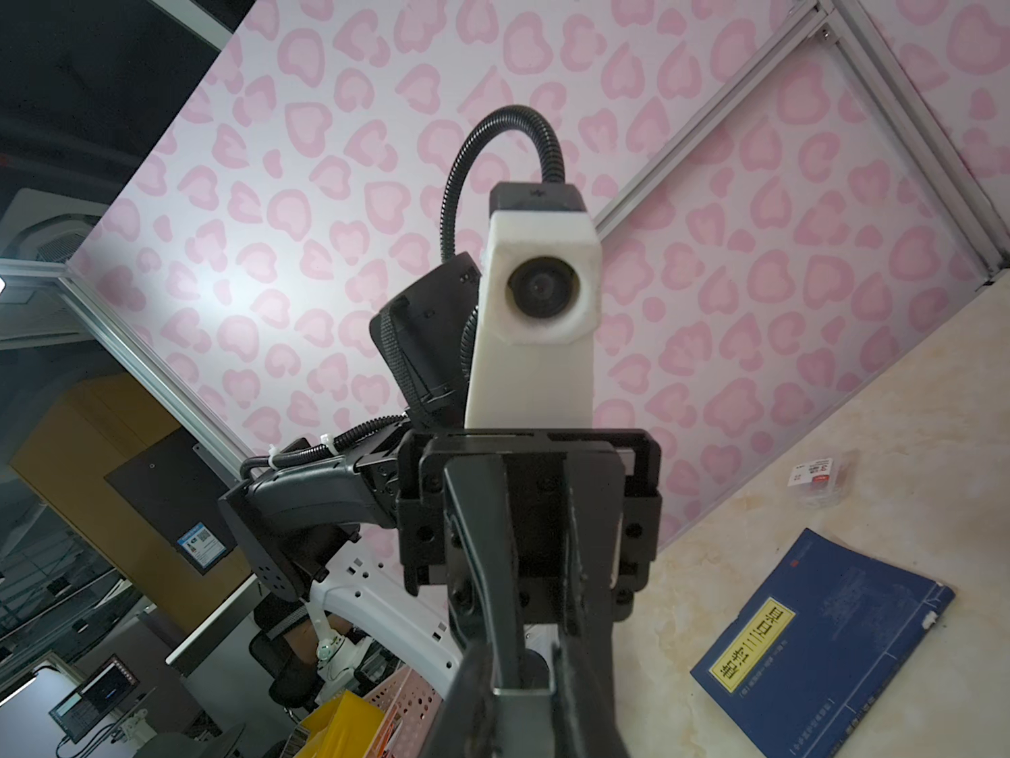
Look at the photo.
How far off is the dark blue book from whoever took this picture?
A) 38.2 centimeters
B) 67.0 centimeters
A)
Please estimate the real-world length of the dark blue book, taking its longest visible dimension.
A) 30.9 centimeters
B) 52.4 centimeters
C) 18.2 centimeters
C)
